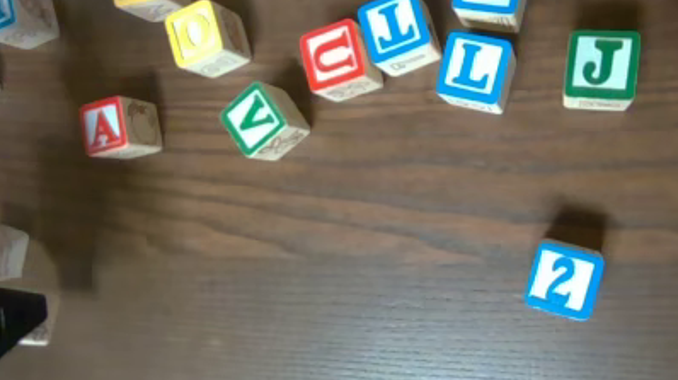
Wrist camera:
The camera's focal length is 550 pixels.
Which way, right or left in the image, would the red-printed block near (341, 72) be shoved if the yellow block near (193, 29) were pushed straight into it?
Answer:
right
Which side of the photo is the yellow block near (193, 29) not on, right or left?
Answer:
right
